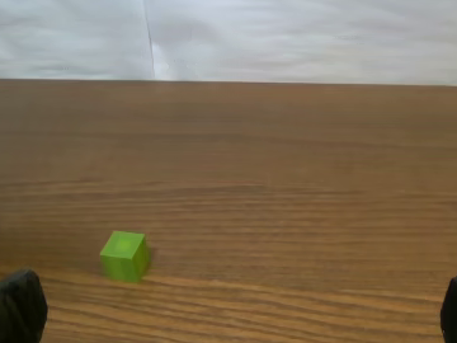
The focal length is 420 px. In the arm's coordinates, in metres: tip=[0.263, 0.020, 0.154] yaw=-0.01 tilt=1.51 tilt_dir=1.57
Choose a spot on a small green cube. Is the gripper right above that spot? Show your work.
Small green cube: at (125, 253)
Spot straight below the gripper: below the image
Offset right in the image ≈ -0.097 m
Offset up in the image ≈ 0.163 m
Image right, in the arm's axes = (cos(yaw), sin(yaw)) = (cos(-0.01), sin(-0.01)) = (1.000, -0.010)
Image up, in the arm's axes = (-sin(yaw), cos(yaw)) = (0.010, 1.000)
Move = offset right * image right + offset up * image up = -0.097 * (1.000, -0.010) + 0.163 * (0.010, 1.000) = (-0.095, 0.164) m
New position = tip + move = (0.263, 0.020) + (-0.095, 0.164) = (0.168, 0.184) m
Distance to move = sqrt((-0.095)^2 + 0.164^2) = 0.190 m
Lined up (within 0.02 m)? 0.190 >= 0.02, so no
